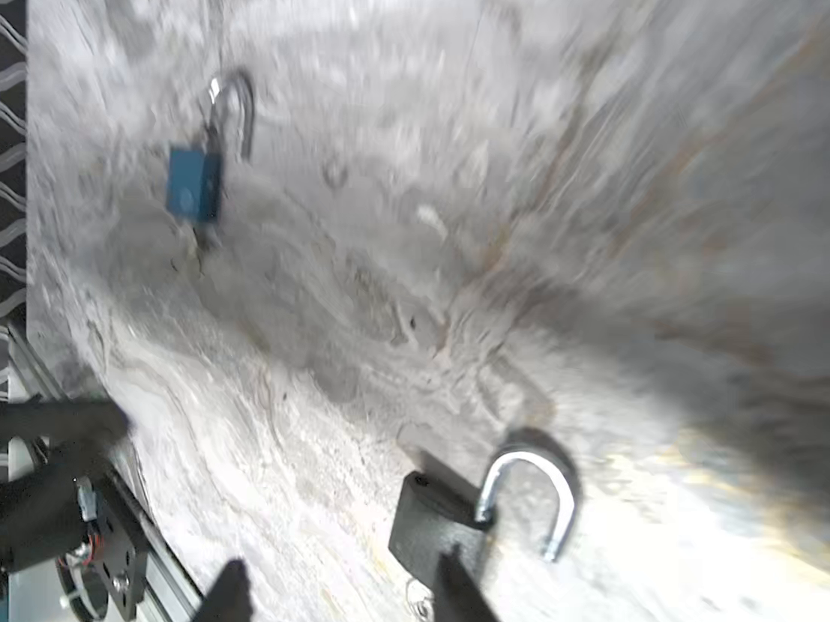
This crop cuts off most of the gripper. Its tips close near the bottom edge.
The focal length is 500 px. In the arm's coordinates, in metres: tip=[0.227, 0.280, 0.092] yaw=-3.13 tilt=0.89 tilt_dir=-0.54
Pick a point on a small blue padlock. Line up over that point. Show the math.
Small blue padlock: at (194, 165)
Going straight down, the gripper lands at: (532, 470)
Gap right in the picture ≈ -0.174 m
Gap up in the picture ≈ 0.108 m
Picture right, in the arm's axes = (cos(yaw), sin(yaw)) = (cos(-3.13), sin(-3.13)) = (-1.000, -0.012)
Picture up, in the arm's axes = (-sin(yaw), cos(yaw)) = (0.012, -1.000)
Move = gap right × picture right + gap up × picture up = -0.174 × (-1.000, -0.012) + 0.108 × (0.012, -1.000) = (0.175, -0.106) m
New position = tip + move = (0.227, 0.280) + (0.175, -0.106) = (0.402, 0.174) m
Distance to move = √(0.175² + (-0.106)²) = 0.205 m
Lined up before moving (within 0.02 m)? 0.205 ≥ 0.02, so no
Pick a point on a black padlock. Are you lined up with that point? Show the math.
Black padlock: at (434, 524)
Going straight down, the gripper lands at: (532, 470)
Gap right in the picture ≈ -0.031 m
Gap up in the picture ≈ -0.025 m
Picture right, in the arm's axes = (cos(yaw), sin(yaw)) = (cos(-3.13), sin(-3.13)) = (-1.000, -0.012)
Picture up, in the arm's axes = (-sin(yaw), cos(yaw)) = (0.012, -1.000)
Move = gap right × picture right + gap up × picture up = -0.031 × (-1.000, -0.012) + (-0.025) × (0.012, -1.000) = (0.031, 0.025) m
New position = tip + move = (0.227, 0.280) + (0.031, 0.025) = (0.258, 0.305) m
Distance to move = √(0.031² + 0.025²) = 0.040 m
Lined up (within 0.02 m)? 0.040 ≥ 0.02, so no
